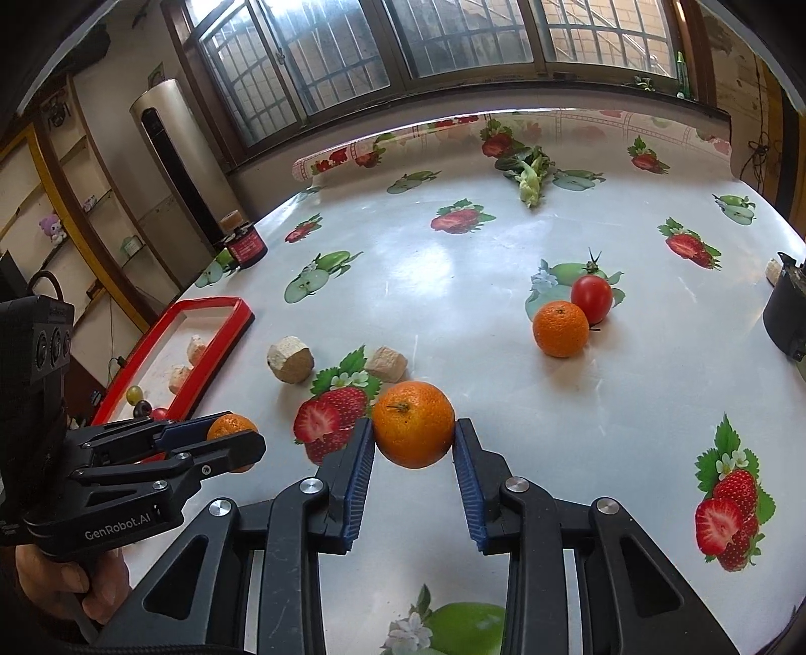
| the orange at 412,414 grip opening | 1.2 inches |
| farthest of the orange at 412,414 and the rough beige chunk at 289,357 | the rough beige chunk |
